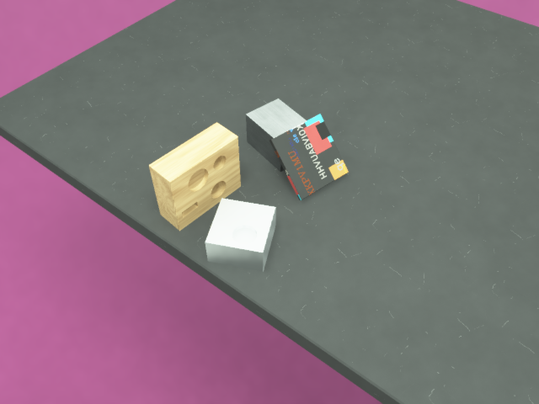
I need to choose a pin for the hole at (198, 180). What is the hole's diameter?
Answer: 33 millimeters.
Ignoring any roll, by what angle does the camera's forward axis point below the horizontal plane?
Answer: 49°.
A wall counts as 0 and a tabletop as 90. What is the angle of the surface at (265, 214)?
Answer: 90°.
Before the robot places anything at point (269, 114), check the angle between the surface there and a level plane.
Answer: 0°.
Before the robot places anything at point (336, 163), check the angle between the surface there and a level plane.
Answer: 42°.
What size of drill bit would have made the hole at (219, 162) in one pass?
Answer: 21 millimeters.
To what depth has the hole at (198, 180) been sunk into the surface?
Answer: 7 millimeters.
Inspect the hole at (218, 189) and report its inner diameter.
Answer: 27 millimeters.
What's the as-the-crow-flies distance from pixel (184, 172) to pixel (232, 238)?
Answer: 97 millimeters.
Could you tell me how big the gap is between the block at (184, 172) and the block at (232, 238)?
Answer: 24 millimeters.
